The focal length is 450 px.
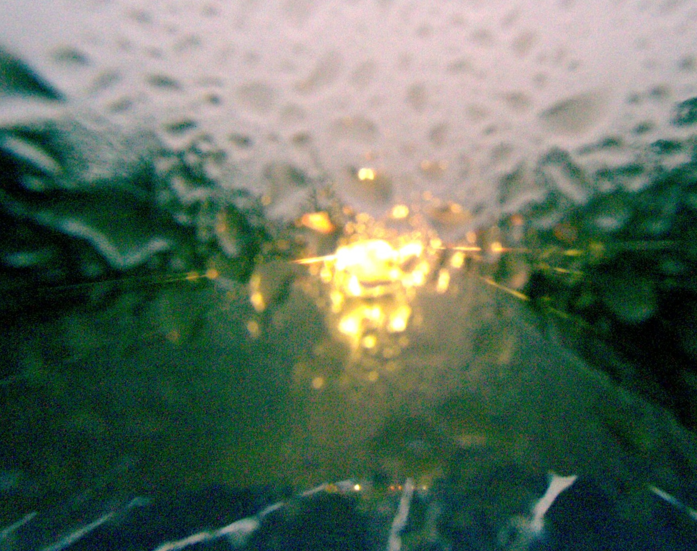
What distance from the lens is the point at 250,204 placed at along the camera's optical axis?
82626 mm

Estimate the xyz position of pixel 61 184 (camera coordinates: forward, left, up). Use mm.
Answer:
(38480, 21866, 7207)

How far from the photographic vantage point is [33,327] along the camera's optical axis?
12.3 meters

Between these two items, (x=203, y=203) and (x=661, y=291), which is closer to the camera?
(x=661, y=291)

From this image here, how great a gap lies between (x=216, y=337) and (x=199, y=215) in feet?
177

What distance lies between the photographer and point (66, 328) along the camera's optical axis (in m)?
11.7

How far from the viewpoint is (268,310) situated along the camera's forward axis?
1320cm

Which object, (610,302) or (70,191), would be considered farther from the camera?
(70,191)

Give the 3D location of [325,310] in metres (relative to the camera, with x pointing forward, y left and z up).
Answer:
(12.57, 0.56, -0.93)

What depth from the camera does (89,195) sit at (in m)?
49.0

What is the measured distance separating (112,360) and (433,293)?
5.52 m

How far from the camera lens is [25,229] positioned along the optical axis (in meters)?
35.8

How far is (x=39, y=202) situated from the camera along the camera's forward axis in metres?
39.0

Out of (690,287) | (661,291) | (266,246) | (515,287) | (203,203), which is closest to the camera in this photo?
(661,291)

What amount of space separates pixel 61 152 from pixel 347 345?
46.9 metres

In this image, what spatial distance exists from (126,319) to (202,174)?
50.6m

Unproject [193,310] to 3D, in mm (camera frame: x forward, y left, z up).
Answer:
(14044, 4374, -999)

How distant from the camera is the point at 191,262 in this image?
6013 centimetres

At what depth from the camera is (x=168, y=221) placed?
55504mm

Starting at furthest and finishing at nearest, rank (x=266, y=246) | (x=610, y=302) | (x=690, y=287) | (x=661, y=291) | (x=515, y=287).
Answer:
(x=266, y=246) → (x=515, y=287) → (x=610, y=302) → (x=690, y=287) → (x=661, y=291)

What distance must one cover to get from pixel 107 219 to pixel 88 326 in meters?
44.0

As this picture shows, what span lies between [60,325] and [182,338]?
16.0ft

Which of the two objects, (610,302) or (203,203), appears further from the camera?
(203,203)
